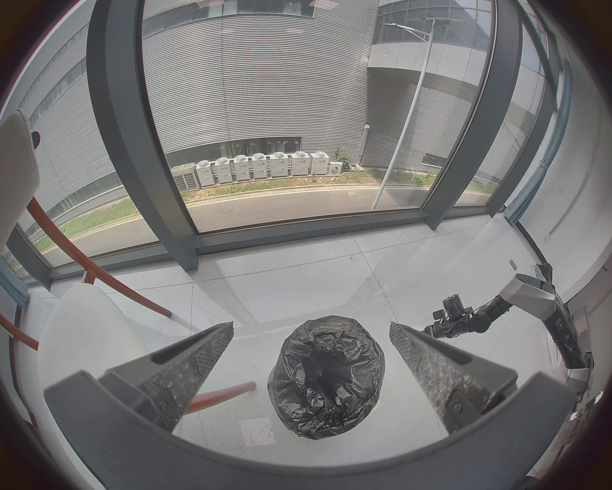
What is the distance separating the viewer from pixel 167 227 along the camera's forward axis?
45.4 centimetres

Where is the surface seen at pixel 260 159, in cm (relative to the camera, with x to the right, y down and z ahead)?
(-16.3, -31.6, 55.5)

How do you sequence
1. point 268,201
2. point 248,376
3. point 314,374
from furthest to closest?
point 268,201 > point 248,376 > point 314,374

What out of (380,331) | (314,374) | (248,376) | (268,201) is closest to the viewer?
(314,374)

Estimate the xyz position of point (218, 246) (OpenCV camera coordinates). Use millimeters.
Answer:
(-392, 4, 696)

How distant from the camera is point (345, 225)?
0.839m

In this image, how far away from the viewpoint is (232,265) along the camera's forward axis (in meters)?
0.689

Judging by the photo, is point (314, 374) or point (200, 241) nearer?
point (314, 374)

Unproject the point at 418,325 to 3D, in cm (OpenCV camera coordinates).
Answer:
(48.6, 34.6, 58.6)

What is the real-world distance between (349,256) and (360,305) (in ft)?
0.795

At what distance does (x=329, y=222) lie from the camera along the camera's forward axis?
83.8cm

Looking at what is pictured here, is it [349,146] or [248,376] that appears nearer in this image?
[248,376]

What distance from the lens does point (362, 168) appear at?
2.278 feet

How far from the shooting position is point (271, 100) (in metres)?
0.409

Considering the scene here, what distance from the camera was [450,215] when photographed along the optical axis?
109.4cm

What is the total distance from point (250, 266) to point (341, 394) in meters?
0.576

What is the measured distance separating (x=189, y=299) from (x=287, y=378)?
0.521 m

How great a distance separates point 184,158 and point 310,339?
2.223 ft

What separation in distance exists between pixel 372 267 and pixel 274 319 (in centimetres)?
50.2

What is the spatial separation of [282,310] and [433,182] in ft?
3.814

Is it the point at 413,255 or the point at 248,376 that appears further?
the point at 413,255

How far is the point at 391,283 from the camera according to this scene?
0.711 meters

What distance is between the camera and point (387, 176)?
754 mm
